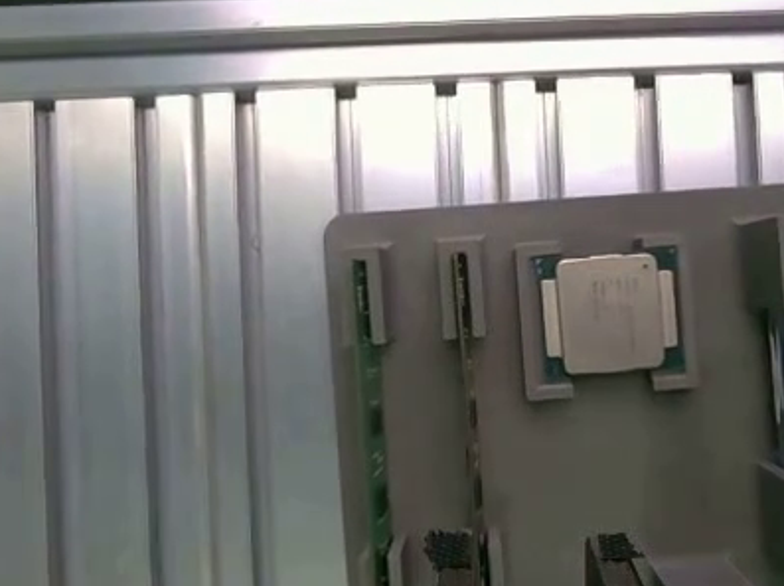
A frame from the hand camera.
1. The square silver processor chip at column 607, row 293 less wide than 60 mm? (yes/no)
yes
2. What's the z-distance of the square silver processor chip at column 607, row 293 from the camera (mm)?
Roughly 287 mm.
